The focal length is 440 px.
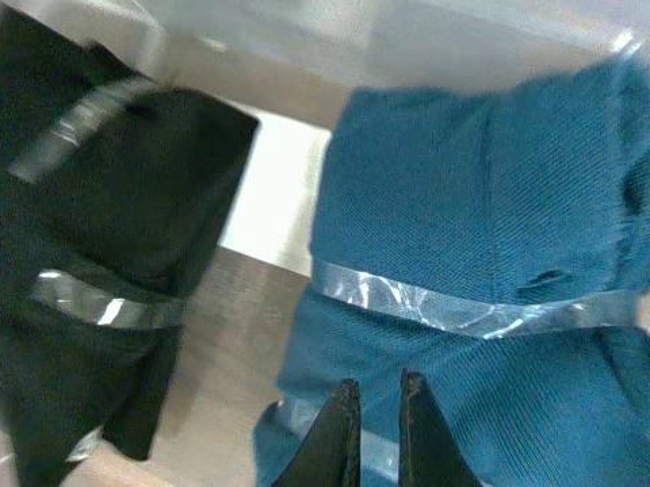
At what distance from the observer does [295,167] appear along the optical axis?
21.9cm

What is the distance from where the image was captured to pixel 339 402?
0.261ft

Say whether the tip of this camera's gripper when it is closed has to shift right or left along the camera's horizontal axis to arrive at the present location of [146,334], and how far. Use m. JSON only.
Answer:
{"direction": "left", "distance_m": 0.082}

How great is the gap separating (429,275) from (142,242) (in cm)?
11.6

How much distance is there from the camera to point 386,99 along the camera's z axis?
166 millimetres

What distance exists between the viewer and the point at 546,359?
129 mm

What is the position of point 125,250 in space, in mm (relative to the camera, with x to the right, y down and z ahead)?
(-79, 3, 182)

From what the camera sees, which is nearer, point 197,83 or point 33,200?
point 33,200

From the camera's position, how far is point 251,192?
0.225 meters

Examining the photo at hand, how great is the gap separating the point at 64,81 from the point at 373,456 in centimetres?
19.6

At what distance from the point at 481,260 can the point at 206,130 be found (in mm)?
128

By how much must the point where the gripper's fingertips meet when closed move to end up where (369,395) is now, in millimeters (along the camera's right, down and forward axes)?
(8, 19, 59)

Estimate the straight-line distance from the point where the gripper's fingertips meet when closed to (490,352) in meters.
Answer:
0.061

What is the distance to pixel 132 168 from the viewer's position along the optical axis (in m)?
0.184

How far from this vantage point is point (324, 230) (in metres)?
0.167

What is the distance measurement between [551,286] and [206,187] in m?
0.142

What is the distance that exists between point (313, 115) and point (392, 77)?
0.138 ft

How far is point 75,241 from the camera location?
7.02 inches

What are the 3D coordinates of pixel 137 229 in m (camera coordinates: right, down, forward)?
(-0.075, -0.006, 0.183)

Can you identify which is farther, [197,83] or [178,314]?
[197,83]

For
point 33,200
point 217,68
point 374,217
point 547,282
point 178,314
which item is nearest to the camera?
point 547,282

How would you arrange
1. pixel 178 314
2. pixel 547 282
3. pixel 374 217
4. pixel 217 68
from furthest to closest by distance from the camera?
pixel 217 68
pixel 178 314
pixel 374 217
pixel 547 282

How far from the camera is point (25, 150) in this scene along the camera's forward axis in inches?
7.29

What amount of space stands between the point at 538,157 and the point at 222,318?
0.169 meters

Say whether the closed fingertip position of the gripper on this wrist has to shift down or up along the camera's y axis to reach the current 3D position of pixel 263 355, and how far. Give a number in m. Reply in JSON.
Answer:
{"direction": "down", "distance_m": 0.022}

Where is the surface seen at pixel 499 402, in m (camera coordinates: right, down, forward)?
(0.054, 0.049, 0.132)

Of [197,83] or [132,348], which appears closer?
[132,348]
